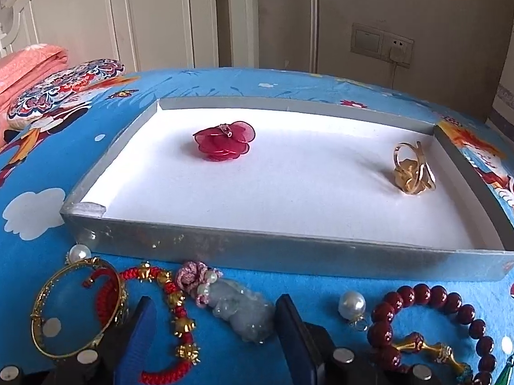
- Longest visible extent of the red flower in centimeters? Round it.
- Roughly 5 centimetres
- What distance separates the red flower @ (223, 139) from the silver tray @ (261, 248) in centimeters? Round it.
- Roughly 11 centimetres
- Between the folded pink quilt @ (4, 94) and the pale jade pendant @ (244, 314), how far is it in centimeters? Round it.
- Roughly 113 centimetres
